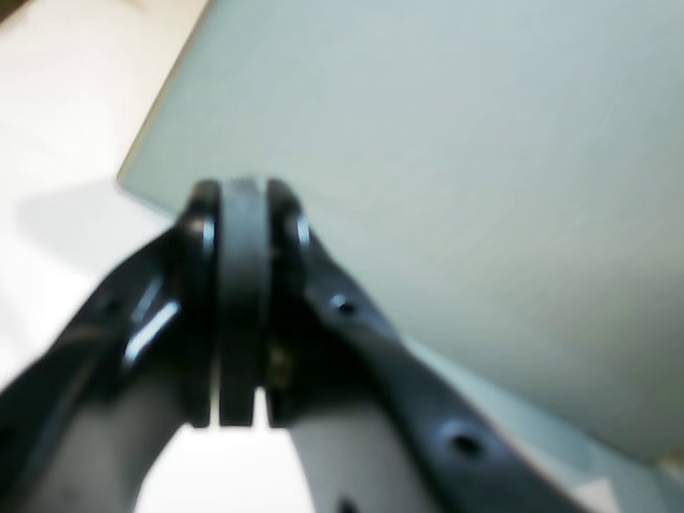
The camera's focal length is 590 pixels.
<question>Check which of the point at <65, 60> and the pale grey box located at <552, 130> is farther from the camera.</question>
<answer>point at <65, 60></answer>
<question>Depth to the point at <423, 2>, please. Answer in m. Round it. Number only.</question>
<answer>0.45</answer>
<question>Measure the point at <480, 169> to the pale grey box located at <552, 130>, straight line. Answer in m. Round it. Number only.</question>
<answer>0.06</answer>
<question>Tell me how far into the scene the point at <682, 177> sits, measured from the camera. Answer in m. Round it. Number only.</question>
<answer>0.55</answer>
